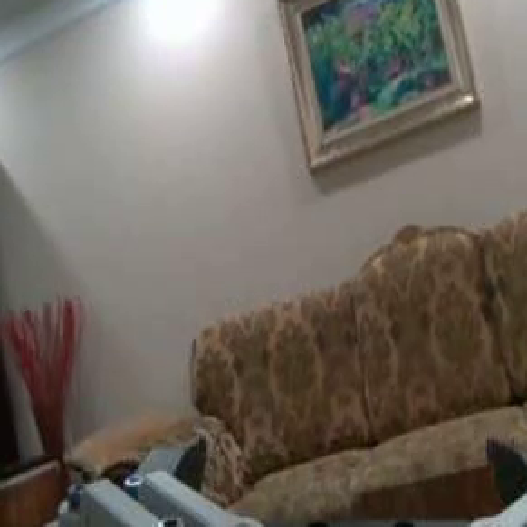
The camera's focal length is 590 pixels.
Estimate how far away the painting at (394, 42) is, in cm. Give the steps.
Actual size ≈ 77.8 cm
Edges: (291, 63), (460, 29)
Size in the image = sqrt((460 - 291)^2 + (63 - 29)^2) = 172 px
Depth = focal length * actual size / size in the image = 590 * 77.8 / 172 = 266.9 cm
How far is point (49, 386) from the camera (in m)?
2.876
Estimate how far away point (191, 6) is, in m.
2.946
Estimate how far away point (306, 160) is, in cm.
278.1
